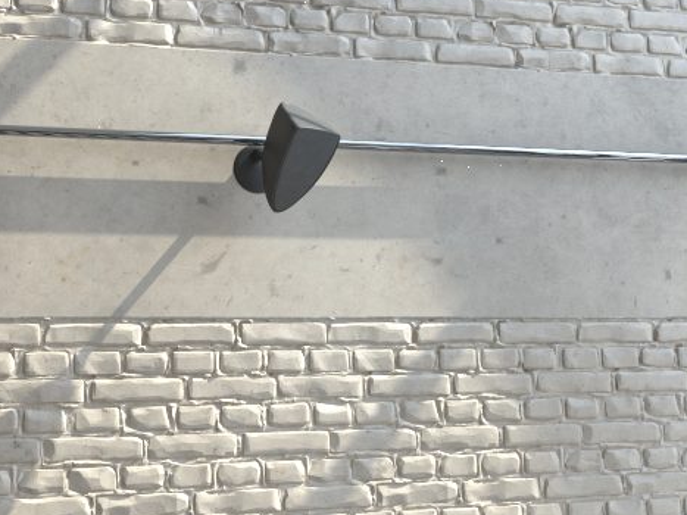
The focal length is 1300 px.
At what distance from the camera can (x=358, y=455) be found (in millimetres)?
3773

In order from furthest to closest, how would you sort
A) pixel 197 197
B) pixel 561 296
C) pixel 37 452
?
pixel 561 296 > pixel 197 197 > pixel 37 452

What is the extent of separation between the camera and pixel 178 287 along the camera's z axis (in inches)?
144

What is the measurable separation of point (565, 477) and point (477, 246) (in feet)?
2.44

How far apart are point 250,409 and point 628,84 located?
1.63 metres

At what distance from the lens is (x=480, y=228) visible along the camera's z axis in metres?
3.98

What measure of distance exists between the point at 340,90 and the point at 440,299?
0.69 metres

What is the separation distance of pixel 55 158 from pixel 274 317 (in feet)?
2.51

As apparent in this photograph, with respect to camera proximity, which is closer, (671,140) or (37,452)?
(37,452)

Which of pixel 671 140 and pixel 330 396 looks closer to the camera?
pixel 330 396

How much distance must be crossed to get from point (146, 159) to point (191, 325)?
486 millimetres

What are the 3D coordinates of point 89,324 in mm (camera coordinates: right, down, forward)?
(-698, 183, 3557)

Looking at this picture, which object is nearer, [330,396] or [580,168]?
[330,396]

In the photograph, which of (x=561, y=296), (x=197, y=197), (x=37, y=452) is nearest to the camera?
(x=37, y=452)

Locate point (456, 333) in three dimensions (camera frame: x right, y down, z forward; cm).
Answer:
(34, 22, 392)

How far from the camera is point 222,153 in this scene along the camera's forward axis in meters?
3.73

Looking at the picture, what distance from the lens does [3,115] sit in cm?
354

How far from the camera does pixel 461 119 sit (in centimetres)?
400

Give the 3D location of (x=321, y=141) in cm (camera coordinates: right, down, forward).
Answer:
(-6, -31, 353)

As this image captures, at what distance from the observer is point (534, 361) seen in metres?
3.99

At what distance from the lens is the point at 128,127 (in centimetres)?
365

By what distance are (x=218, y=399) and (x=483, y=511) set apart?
2.85 ft

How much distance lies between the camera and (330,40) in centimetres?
389
